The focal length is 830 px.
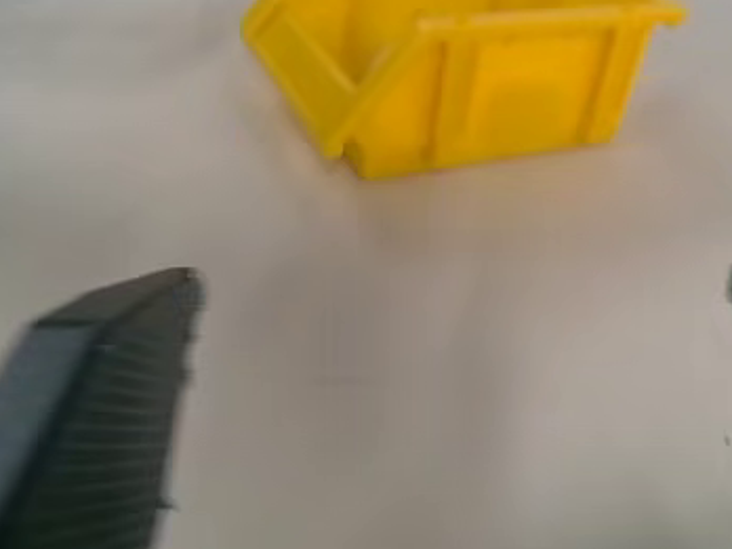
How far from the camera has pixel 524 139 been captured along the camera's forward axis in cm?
42.8

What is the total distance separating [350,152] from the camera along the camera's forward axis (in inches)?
15.77

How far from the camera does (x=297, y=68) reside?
409mm

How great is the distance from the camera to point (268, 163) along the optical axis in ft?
1.348

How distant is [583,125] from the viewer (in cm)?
44.2

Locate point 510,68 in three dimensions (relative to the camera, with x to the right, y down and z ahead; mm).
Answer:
(69, -98, 389)

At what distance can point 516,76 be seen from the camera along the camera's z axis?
1.294 feet

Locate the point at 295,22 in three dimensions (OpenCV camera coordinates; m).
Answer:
(-0.036, -0.128, 0.421)

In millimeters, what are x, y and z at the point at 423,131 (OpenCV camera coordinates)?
(28, -68, 393)

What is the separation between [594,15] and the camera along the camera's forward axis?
0.382 m

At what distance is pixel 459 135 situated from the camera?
1.329ft

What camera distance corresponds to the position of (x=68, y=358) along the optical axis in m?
0.072
